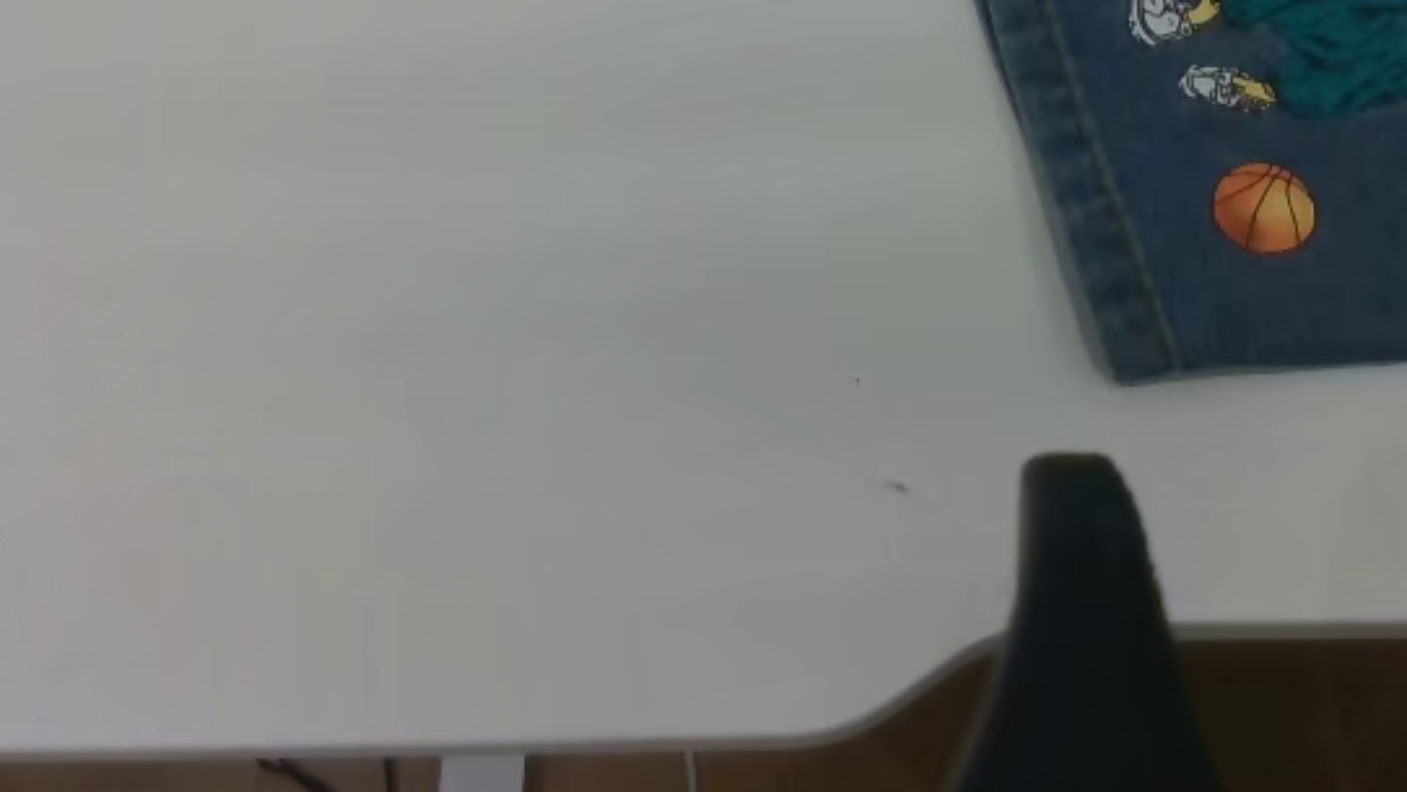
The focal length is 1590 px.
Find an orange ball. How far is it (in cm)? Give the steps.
Pixel: (1260, 201)
Edges: (1213, 209), (1314, 209)
Span in pixels = 1314 - 1213 = 101 px
Actual span ≈ 2.6 cm
Depth = focal length * actual span / span in pixels = 1590 * 2.6 / 101 = 40.9 cm
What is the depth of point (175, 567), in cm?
37.1
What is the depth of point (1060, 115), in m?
0.434
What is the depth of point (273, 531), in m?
0.376
